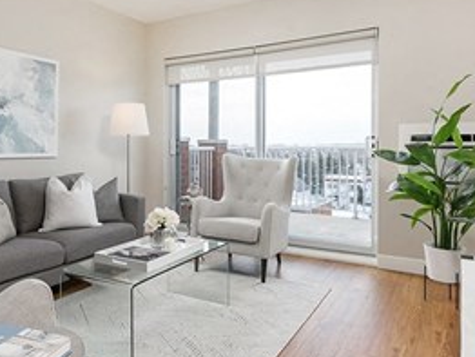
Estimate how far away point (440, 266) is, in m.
2.836
